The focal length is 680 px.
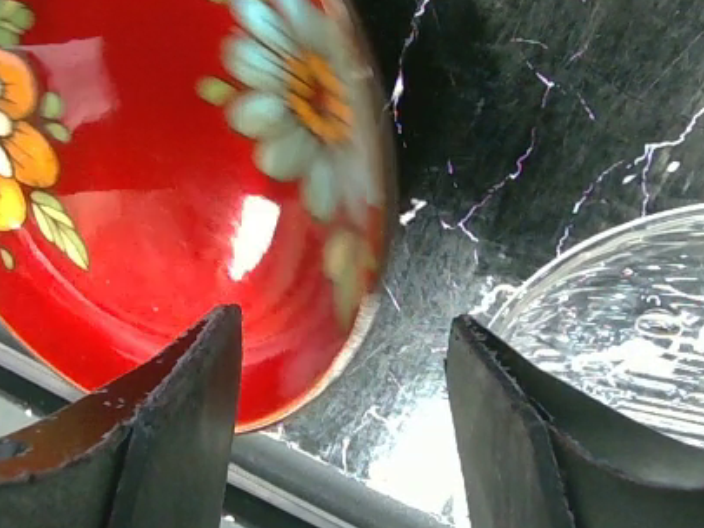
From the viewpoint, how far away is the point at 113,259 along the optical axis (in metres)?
0.187

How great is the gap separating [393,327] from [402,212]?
0.033m

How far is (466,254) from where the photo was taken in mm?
163

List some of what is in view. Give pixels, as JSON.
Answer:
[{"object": "clear ribbed glass bowl", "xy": [687, 336]}]

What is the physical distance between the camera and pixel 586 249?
153mm

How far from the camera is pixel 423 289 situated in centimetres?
17.1

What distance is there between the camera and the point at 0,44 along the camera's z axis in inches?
6.58

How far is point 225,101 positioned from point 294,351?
64 millimetres

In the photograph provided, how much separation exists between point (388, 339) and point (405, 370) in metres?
0.010

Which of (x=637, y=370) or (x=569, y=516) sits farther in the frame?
(x=637, y=370)

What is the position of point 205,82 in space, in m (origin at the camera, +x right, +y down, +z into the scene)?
(-0.034, -0.042, 0.157)

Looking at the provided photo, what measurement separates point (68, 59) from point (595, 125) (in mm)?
125

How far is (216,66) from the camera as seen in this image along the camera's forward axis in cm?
15.4

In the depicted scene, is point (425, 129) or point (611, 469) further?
point (425, 129)

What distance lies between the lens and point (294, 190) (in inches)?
6.34

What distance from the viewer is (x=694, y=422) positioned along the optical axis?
6.40 inches

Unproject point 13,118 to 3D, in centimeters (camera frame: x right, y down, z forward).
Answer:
(-9.0, -3.8, 17.7)

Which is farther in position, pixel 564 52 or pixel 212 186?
pixel 212 186
